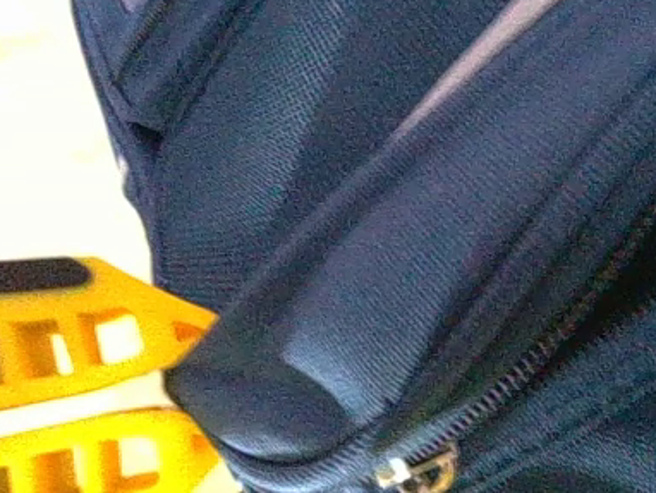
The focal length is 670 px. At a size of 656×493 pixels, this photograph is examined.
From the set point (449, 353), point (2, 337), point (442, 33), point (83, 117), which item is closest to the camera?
point (449, 353)

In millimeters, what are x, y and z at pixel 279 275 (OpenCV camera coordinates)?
(-9, 5, 124)

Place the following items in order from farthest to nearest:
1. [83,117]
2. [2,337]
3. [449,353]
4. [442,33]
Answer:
1. [83,117]
2. [442,33]
3. [2,337]
4. [449,353]

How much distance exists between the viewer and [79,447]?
121 millimetres

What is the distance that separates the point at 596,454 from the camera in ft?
0.370

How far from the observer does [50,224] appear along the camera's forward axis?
43.0cm

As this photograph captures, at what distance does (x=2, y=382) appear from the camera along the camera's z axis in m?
0.121

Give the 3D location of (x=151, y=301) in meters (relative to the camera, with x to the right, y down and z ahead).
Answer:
(-0.035, 0.011, 0.137)

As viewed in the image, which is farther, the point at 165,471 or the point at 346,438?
the point at 165,471

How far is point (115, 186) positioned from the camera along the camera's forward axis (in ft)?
1.312

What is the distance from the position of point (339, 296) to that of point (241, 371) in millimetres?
25

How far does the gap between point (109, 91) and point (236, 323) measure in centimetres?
16.5

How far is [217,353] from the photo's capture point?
129 mm

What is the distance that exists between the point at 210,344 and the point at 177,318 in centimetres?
1.1

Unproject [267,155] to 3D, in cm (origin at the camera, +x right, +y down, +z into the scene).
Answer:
(-1.5, -2.3, 17.7)

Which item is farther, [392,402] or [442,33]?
[442,33]

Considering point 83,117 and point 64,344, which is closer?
point 64,344

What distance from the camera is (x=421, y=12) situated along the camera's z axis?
0.153 metres

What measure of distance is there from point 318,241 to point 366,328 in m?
0.020

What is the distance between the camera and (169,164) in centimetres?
22.3

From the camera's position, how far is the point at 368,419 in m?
0.104

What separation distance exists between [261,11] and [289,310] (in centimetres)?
11.4
